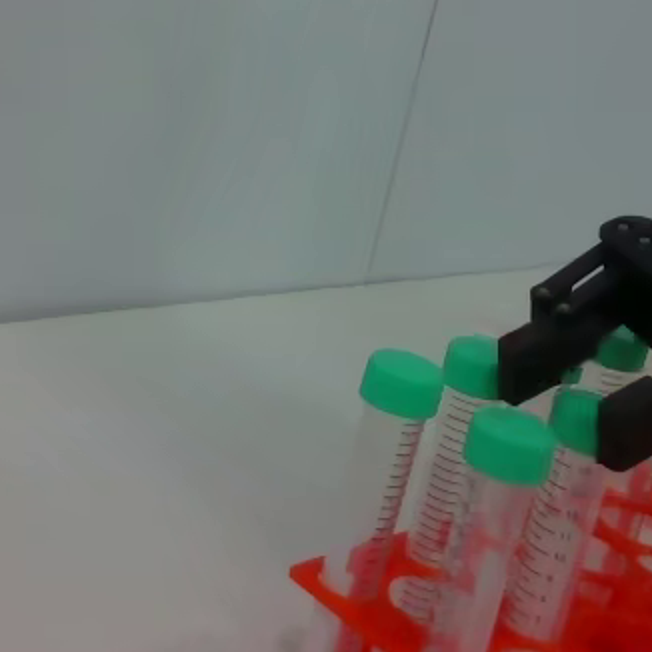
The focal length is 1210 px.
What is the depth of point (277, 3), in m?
0.629
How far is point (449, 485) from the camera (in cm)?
34.4
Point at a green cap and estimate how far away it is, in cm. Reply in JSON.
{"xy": [399, 379], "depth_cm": 31.0}
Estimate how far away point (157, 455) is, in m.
0.495
